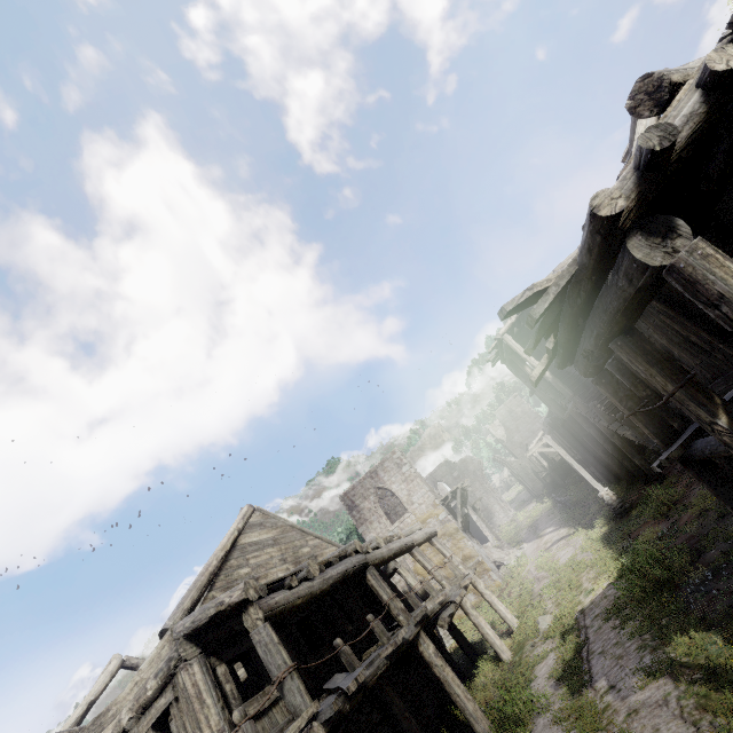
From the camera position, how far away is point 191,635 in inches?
322

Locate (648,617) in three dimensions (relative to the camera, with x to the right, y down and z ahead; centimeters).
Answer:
(567, 505, 736)

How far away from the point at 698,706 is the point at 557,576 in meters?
12.4

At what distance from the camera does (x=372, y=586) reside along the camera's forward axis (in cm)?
1092

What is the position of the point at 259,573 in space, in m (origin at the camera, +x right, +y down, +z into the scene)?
(-3.39, 6.54, 11.60)

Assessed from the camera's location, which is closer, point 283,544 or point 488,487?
point 283,544

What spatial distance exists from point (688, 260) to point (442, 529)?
1005 inches

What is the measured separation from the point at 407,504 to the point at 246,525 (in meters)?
16.6

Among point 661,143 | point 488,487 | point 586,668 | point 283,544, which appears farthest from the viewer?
point 488,487

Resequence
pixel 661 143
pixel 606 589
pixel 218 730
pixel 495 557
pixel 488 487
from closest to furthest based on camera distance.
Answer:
pixel 661 143
pixel 218 730
pixel 606 589
pixel 495 557
pixel 488 487

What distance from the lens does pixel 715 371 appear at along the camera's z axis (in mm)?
8016

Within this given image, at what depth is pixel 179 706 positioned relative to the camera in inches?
306

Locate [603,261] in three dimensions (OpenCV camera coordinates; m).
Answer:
(2.74, -1.21, 4.24)

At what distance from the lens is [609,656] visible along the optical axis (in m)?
7.45

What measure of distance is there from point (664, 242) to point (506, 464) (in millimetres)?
48557

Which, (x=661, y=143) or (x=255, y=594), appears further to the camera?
(x=255, y=594)

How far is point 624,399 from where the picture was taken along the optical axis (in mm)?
7164

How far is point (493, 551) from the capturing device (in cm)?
2850

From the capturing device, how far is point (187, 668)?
7.79m

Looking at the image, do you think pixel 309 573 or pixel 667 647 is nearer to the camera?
pixel 667 647

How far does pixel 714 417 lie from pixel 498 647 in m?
12.0

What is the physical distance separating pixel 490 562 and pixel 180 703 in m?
23.9

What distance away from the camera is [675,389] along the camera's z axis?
504 cm
